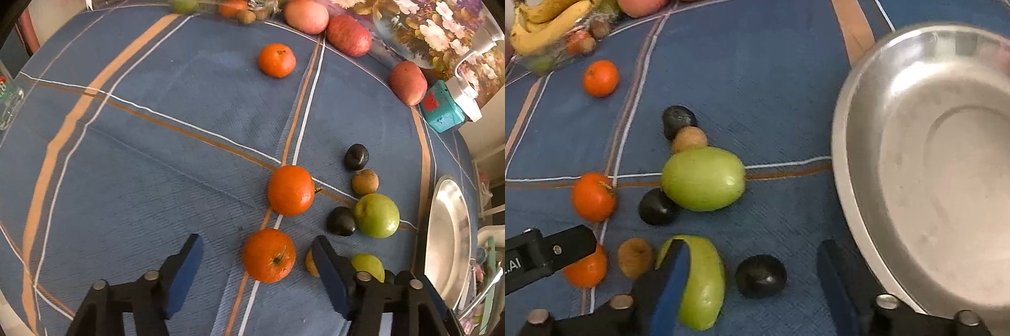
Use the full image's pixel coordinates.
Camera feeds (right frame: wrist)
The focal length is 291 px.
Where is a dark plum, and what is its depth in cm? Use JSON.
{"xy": [761, 276], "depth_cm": 13.7}
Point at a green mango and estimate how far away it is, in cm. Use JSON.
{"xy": [705, 289], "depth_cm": 13.4}
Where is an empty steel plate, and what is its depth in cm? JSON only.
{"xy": [975, 178], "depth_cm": 14.5}
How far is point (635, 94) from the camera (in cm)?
25.3
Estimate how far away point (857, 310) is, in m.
0.071
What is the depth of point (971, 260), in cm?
12.6
